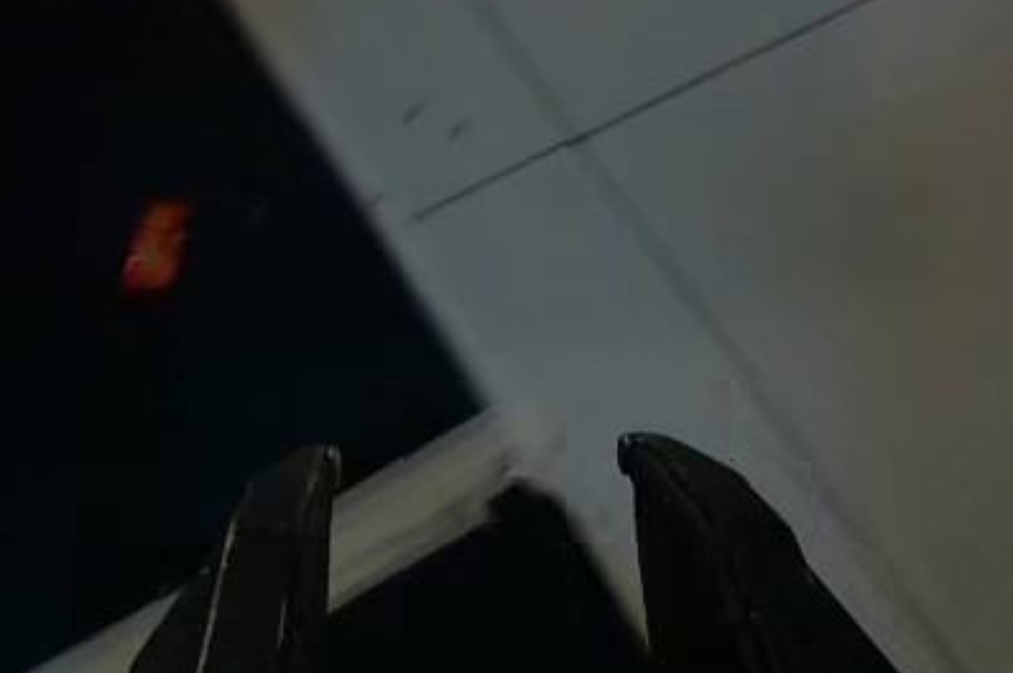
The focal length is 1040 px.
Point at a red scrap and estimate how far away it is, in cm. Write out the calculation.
Pixel: (156, 238)
Edges: (145, 294), (166, 202)
Apparent size = sqrt((166 - 145)**2 + (294 - 202)**2) = 94 px
True size ~ 8.2 cm
Depth = focal length * true size / apparent size = 1040 * 8.2 / 94 = 90.7 cm
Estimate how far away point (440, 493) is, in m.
0.801
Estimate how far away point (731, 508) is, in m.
0.093
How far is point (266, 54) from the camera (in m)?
0.926
